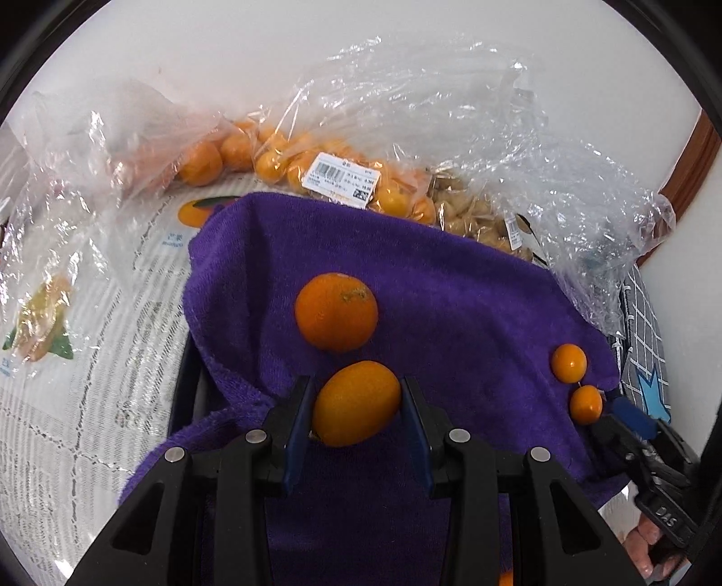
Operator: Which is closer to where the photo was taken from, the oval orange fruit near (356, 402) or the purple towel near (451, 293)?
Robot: The oval orange fruit.
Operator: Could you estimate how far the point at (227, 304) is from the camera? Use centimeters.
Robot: 11.7 cm.
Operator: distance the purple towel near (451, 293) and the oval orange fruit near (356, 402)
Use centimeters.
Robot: 12.7 cm.
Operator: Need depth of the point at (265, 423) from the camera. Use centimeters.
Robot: 8.6 cm.
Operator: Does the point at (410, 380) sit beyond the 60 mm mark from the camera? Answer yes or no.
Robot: Yes.
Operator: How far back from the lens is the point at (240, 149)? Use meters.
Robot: 0.205 m.
